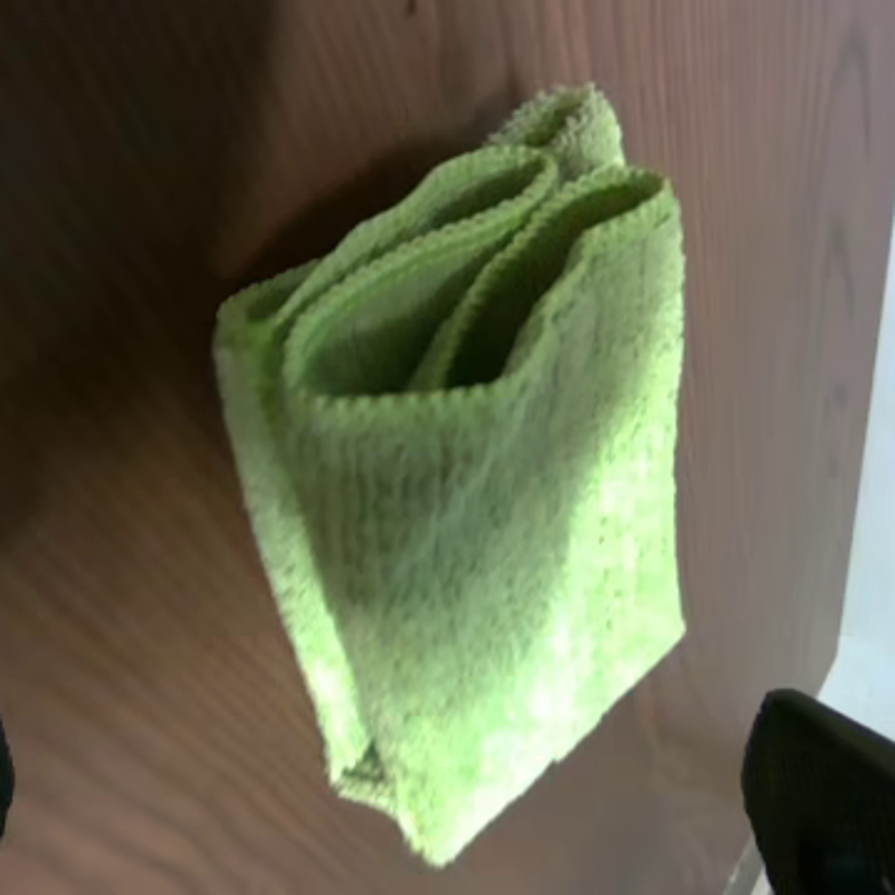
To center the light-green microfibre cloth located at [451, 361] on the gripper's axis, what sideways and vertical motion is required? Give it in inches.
0.6 in to the right / 1.1 in up

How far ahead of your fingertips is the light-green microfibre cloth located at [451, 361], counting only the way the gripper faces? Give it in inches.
1.9 in

